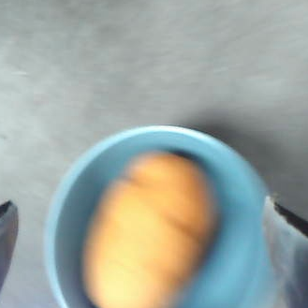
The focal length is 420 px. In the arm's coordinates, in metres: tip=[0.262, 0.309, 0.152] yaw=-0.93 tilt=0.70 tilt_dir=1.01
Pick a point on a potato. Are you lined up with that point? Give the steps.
Potato: at (148, 234)
Going straight down, the gripper lands at: (194, 225)
Gap right in the picture ~ -0.024 m
Gap up in the picture ~ -0.005 m
Picture right, in the arm's axes = (cos(yaw), sin(yaw)) = (cos(-0.93), sin(-0.93)) = (0.598, -0.802)
Picture up, in the arm's axes = (-sin(yaw), cos(yaw)) = (0.802, 0.598)
Move = gap right * picture right + gap up * picture up = -0.024 * (0.598, -0.802) + (-0.005) * (0.802, 0.598) = (-0.018, 0.016) m
Target = tip + move = (0.262, 0.309) + (-0.018, 0.016) = (0.244, 0.325) m
Length of the move = sqrt((-0.018)**2 + 0.016**2) = 0.024 m
Lined up (within 0.02 m)? 0.024 >= 0.02, so no
